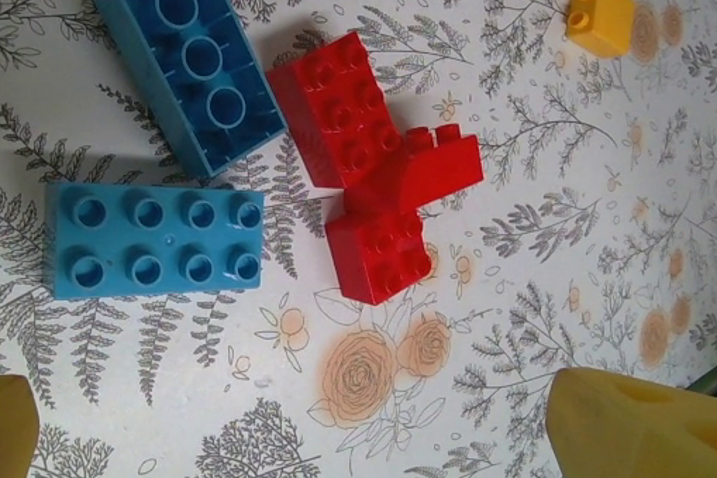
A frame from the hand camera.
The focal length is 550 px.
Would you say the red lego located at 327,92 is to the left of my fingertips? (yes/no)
no
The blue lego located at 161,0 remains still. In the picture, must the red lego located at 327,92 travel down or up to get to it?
up
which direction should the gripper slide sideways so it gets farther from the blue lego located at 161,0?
right
